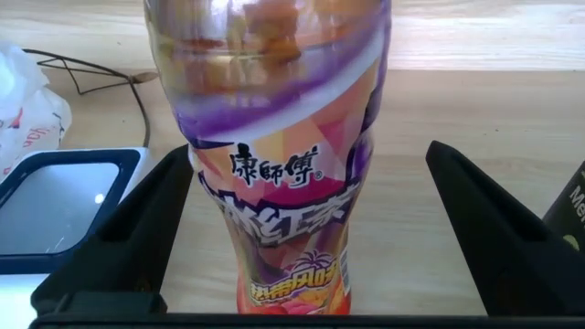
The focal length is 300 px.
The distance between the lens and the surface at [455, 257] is 20.1 cm.
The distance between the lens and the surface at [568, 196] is 14.2 cm.
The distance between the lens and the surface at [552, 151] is 27.7 cm.
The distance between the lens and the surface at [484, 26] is 37.6 cm.
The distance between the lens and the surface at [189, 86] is 6.3 cm.
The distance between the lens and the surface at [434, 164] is 11.8 cm.
